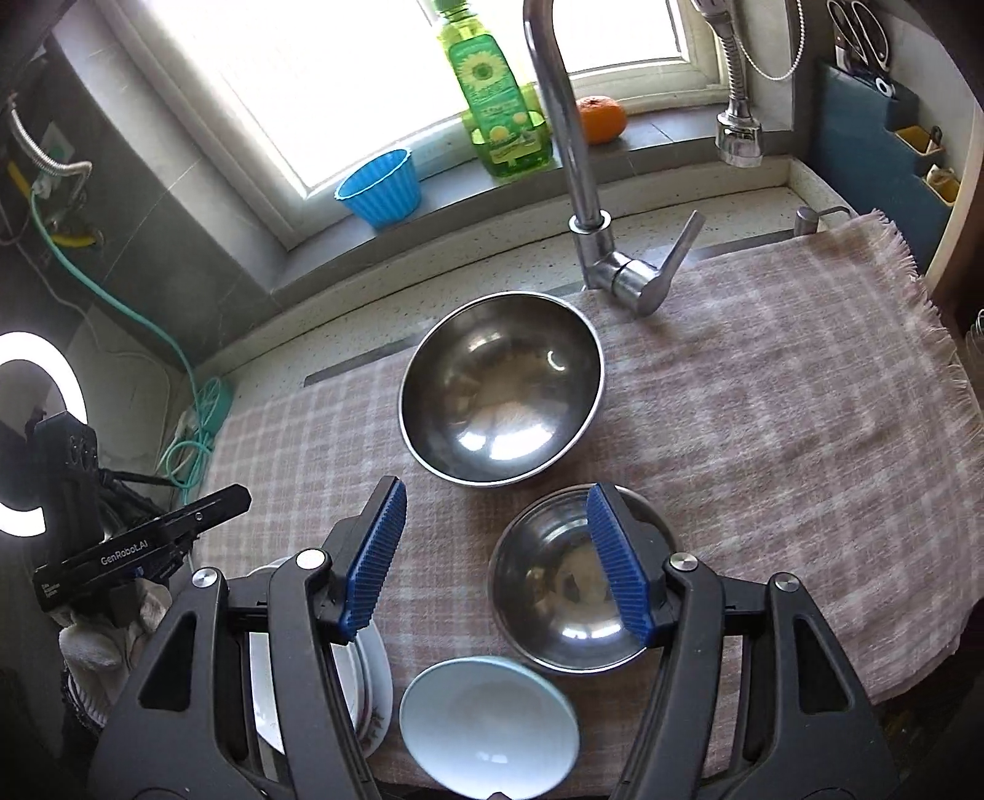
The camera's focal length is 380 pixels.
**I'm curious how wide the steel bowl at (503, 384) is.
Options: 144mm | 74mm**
144mm

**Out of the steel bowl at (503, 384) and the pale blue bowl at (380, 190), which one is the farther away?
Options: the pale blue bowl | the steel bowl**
the pale blue bowl

